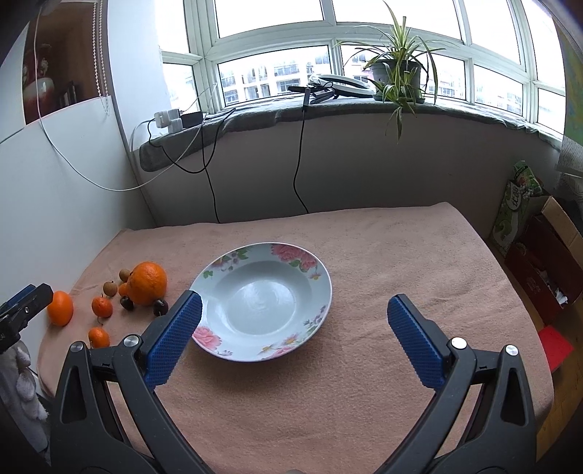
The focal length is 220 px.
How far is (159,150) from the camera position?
0.503 m

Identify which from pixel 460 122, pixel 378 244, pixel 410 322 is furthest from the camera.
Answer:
pixel 460 122

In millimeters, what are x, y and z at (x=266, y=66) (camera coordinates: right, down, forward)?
(-148, -911, 1006)

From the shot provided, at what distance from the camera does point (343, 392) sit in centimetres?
16.4

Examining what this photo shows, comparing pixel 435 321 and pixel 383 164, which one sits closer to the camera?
pixel 435 321

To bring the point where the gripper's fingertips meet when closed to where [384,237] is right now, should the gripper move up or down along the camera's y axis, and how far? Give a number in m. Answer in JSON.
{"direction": "up", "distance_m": 0.025}

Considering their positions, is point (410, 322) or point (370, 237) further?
point (370, 237)

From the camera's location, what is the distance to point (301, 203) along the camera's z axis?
0.557m

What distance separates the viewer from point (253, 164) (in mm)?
511

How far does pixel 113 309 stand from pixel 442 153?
790mm

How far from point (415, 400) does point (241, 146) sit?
551mm

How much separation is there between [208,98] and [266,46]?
0.437 m

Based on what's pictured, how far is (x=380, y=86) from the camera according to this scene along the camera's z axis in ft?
1.139

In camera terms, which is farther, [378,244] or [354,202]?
[354,202]

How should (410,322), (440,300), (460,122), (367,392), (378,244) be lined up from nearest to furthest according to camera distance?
(410,322)
(367,392)
(440,300)
(378,244)
(460,122)

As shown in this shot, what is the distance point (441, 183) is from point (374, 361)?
52.4 centimetres

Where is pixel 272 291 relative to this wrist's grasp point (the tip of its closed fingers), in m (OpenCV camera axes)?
(-0.028, 0.043, 0.152)

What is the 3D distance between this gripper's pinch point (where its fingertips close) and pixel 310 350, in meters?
0.119

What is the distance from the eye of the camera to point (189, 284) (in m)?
0.313

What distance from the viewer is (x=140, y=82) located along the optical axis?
49.5 cm

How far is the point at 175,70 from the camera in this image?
775mm

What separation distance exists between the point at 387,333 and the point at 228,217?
19.55 inches

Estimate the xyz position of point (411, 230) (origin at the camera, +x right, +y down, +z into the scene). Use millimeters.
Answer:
(201, 0, 343)

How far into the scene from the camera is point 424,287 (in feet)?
0.805

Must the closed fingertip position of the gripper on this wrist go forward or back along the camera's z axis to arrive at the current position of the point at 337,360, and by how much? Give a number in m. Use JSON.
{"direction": "forward", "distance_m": 0.064}

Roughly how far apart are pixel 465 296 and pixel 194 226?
0.505 m

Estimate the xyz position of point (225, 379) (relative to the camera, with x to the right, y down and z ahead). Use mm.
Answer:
(-70, 155, 187)
